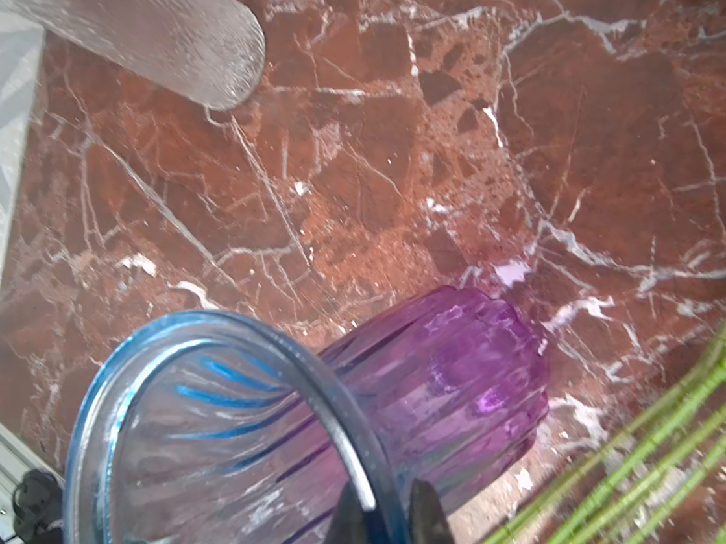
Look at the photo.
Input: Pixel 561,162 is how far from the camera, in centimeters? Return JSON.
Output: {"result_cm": 26.6}
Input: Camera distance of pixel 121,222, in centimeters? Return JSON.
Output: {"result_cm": 44.1}
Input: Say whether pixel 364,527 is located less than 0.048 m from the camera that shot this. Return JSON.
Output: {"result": false}
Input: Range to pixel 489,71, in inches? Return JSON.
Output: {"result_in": 11.2}
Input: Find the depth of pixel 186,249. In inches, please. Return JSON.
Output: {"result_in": 15.9}
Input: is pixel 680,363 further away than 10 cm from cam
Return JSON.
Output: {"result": true}
